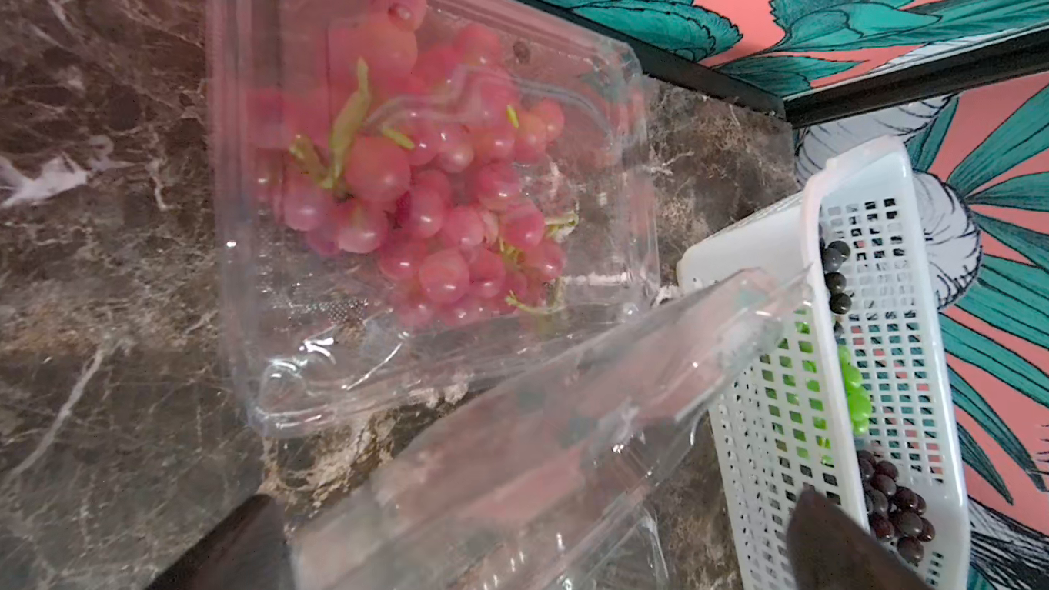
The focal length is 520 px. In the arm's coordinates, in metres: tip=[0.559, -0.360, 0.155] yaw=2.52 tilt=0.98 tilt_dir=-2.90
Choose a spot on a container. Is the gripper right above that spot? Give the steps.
Container: pixel (515, 267)
Going straight down, the gripper lands at: (283, 436)
Offset right in the picture: about 0.073 m
Offset up in the picture: about 0.060 m
Picture right, in the arm's axes = (cos(yaw), sin(yaw)) = (cos(2.52), sin(2.52)) = (-0.813, 0.582)
Picture up, in the arm's axes = (-sin(yaw), cos(yaw)) = (-0.582, -0.813)
Move = offset right * picture right + offset up * picture up = 0.073 * (-0.813, 0.582) + 0.060 * (-0.582, -0.813) = (-0.094, -0.006) m
New position = tip + move = (0.559, -0.360) + (-0.094, -0.006) = (0.465, -0.366) m
Length of the move = sqrt((-0.094)^2 + (-0.006)^2) = 0.094 m
Lined up (within 0.02 m)? 0.094 >= 0.02, so no
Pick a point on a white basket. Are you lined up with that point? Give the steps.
White basket: pixel (782, 421)
Going straight down, the gripper lands at: (283, 436)
Offset right in the picture: about 0.264 m
Offset up in the picture: about -0.013 m (measured in the arm's xy plane; from this camera angle, the point appears above the landing spot)
Picture right, in the arm's axes = (cos(yaw), sin(yaw)) = (cos(2.52), sin(2.52)) = (-0.813, 0.582)
Picture up, in the arm's axes = (-sin(yaw), cos(yaw)) = (-0.582, -0.813)
Move = offset right * picture right + offset up * picture up = 0.264 * (-0.813, 0.582) + (-0.013) * (-0.582, -0.813) = (-0.207, 0.164) m
New position = tip + move = (0.559, -0.360) + (-0.207, 0.164) = (0.352, -0.196) m
Length of the move = sqrt((-0.207)^2 + 0.164^2) = 0.264 m
Lined up (within 0.02 m)? 0.264 >= 0.02, so no
